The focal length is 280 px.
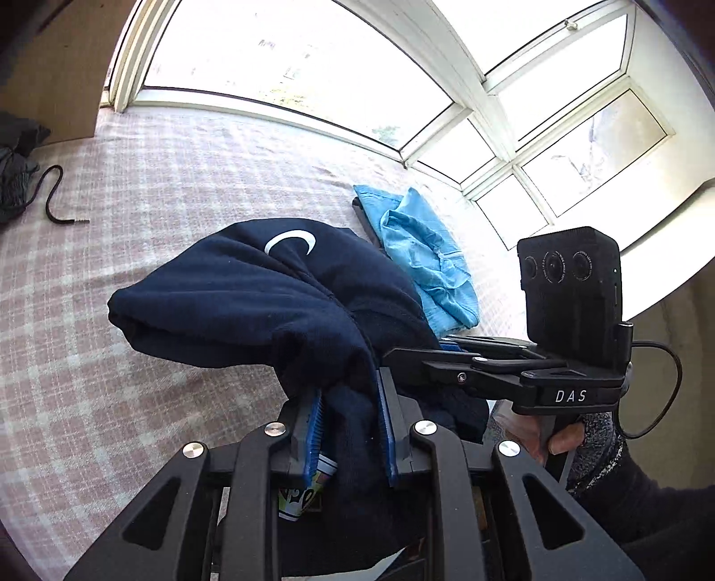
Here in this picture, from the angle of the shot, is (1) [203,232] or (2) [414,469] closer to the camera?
(2) [414,469]

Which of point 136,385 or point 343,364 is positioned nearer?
point 343,364

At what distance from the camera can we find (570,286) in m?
0.12

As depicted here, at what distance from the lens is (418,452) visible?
6.9 cm

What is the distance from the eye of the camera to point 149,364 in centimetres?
17.1

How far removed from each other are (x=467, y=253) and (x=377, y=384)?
780 millimetres

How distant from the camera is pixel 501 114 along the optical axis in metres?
0.66

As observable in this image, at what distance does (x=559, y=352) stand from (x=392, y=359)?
0.11 meters

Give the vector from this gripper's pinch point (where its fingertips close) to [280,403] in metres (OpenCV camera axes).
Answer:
(-0.065, 0.055, 0.104)

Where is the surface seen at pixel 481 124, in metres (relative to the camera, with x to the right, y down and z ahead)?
(0.438, -0.612, 0.708)

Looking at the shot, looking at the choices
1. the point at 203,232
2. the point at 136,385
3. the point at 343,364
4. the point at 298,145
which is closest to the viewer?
the point at 343,364

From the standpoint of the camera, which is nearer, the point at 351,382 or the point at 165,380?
the point at 351,382

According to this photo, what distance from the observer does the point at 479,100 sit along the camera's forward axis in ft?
1.87

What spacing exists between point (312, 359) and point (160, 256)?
208mm

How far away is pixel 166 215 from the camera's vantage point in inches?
9.04

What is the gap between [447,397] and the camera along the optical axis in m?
0.13

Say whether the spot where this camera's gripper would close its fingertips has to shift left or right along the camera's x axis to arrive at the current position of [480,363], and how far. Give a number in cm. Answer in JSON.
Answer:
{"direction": "right", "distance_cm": 5.5}

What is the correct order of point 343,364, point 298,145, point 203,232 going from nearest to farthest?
point 343,364 < point 203,232 < point 298,145

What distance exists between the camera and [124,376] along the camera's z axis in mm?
151

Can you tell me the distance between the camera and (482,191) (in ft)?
4.00

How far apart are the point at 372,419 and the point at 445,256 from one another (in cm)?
42.5

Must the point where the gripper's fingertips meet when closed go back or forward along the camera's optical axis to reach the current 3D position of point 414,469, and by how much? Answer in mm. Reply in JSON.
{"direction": "back", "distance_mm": 67}

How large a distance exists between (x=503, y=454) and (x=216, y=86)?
61.4cm

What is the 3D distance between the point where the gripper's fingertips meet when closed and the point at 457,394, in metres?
0.06

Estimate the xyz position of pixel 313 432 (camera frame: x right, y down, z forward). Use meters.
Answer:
(-0.013, 0.041, 0.081)

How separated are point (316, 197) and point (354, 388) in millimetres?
370

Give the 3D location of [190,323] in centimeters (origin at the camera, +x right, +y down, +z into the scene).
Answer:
(-7.0, 0.8, 10.5)
